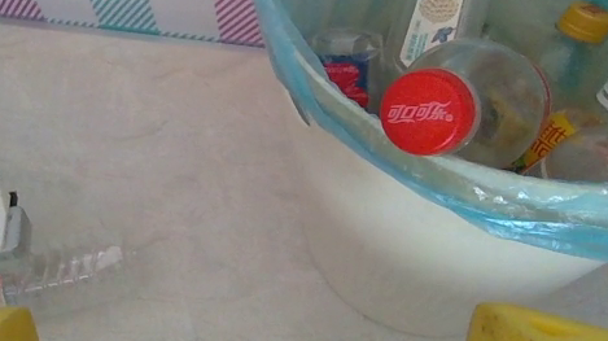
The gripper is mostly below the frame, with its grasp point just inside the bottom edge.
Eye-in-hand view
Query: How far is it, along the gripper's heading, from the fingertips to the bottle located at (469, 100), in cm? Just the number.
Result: 9.3
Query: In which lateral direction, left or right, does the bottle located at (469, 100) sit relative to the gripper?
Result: right
